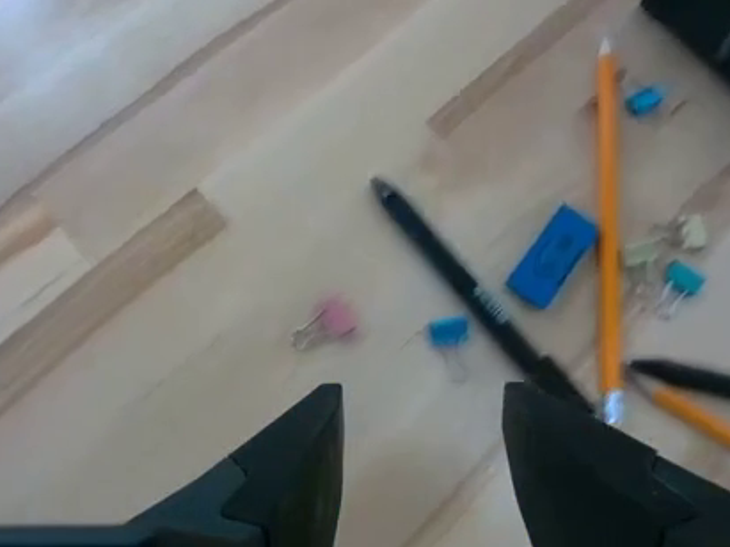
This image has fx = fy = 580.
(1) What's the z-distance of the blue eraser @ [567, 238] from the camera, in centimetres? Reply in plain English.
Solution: Relative to the camera, the blue eraser @ [567, 238] sits at a depth of 24.8 centimetres.
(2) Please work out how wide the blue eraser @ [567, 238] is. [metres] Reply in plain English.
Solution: The true width of the blue eraser @ [567, 238] is 0.020 metres.
